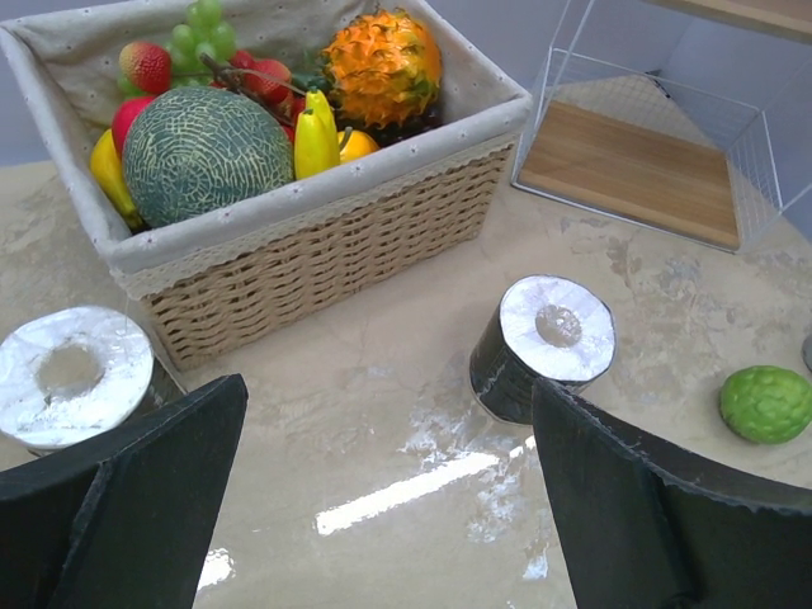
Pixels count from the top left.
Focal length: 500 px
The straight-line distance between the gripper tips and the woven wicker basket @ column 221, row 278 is 256 millimetres.
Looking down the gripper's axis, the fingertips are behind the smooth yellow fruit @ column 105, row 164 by 292 millimetres.
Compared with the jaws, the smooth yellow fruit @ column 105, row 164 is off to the left.
